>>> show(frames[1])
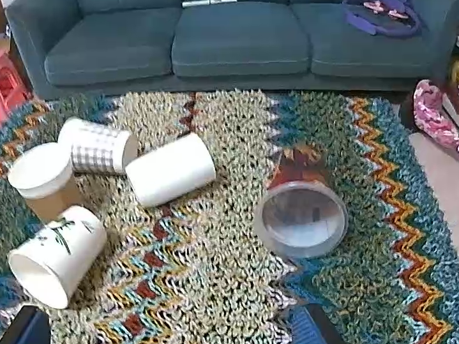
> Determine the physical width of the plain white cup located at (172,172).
Probably around 60 millimeters.
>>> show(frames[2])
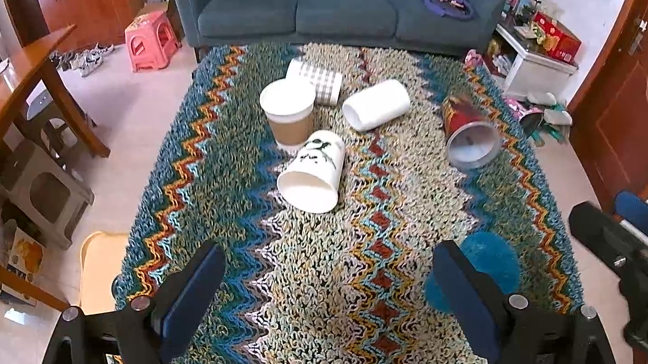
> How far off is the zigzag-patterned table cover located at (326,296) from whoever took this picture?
Close to 285 millimeters.
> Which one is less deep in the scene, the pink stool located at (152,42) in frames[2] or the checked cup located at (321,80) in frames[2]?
It looks like the checked cup is nearer.
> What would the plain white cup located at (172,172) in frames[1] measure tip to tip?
around 94 millimeters
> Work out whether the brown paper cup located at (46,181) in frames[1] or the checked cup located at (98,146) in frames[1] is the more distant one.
I'd go with the checked cup.
